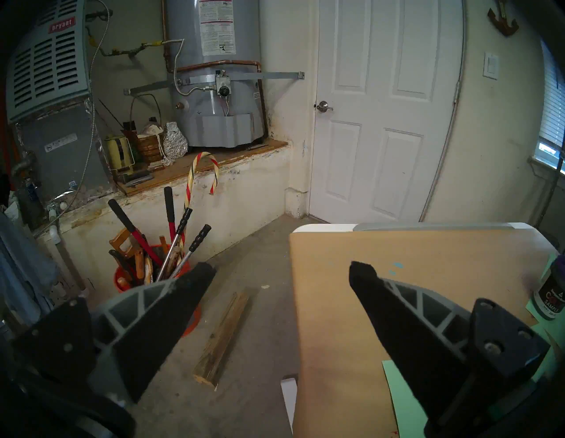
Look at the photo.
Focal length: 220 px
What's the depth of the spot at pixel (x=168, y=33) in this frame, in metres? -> 1.003 m
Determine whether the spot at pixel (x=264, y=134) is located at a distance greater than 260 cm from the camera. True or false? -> false
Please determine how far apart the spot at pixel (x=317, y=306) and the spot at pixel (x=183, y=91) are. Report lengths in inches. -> 54.4 in
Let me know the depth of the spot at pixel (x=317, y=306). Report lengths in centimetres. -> 25.0 cm
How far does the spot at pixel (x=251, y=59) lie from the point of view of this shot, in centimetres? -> 121.7 cm
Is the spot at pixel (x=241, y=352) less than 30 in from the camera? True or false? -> false
